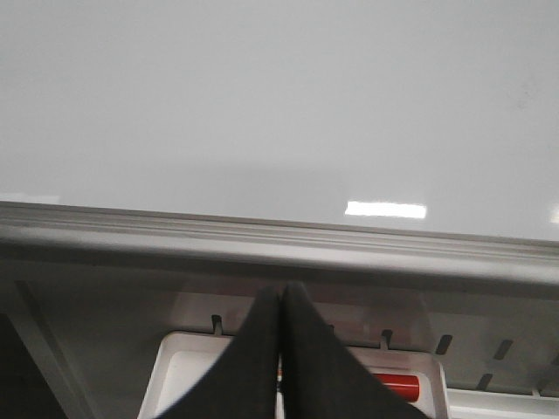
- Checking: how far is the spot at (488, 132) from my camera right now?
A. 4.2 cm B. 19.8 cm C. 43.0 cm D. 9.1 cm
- B
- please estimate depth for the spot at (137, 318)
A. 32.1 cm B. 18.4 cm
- A
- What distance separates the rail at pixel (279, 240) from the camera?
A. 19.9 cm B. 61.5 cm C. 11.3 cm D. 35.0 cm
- A
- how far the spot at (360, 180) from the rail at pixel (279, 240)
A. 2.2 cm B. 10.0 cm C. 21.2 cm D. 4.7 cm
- D
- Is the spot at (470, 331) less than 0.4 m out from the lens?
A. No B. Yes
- B
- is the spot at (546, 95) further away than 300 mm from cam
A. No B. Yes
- A
